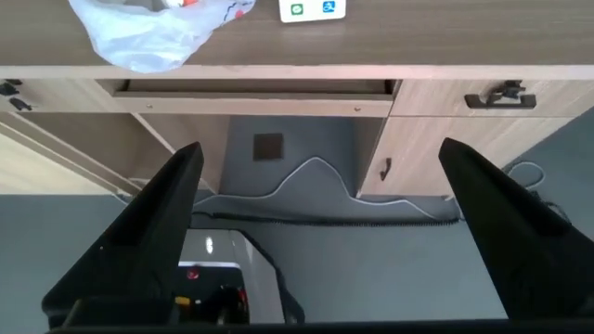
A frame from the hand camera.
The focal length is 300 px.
1. Work out how far pixel (439, 177) is from the camera's viewpoint. In centimetres, please.
Around 72.7 cm.
2. Pixel (210, 186): less than 200 cm from camera?
Yes.
3. Range to pixel (346, 84)? In centimetres, please.
Around 46.4 cm.
4. Between pixel (210, 186) and pixel (439, 177), what's the distance? In centimetres, please.
Around 71.5 cm.
